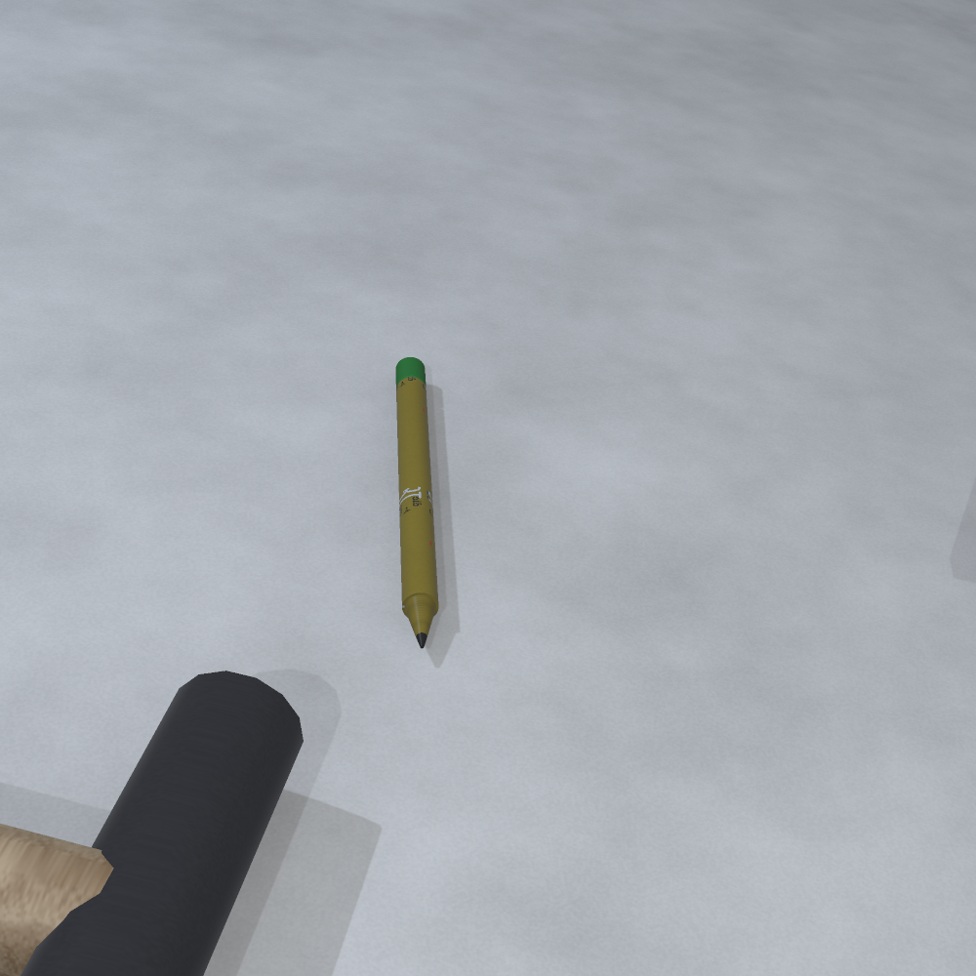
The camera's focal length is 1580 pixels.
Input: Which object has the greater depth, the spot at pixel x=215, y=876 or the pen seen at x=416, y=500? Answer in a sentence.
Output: The farther one is the pen seen at x=416, y=500.
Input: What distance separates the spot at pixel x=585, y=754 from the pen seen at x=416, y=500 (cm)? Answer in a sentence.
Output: I'd say 8.6 cm.
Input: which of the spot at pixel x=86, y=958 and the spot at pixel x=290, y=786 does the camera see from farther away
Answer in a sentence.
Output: The spot at pixel x=290, y=786 lies farther out.
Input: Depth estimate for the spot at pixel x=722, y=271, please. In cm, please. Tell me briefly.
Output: 55.9 cm.
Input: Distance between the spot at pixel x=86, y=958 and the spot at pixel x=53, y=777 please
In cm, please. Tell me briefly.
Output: Best guess: 7.1 cm.
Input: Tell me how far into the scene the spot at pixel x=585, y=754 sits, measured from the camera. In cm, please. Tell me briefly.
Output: Estimated at 33.9 cm.
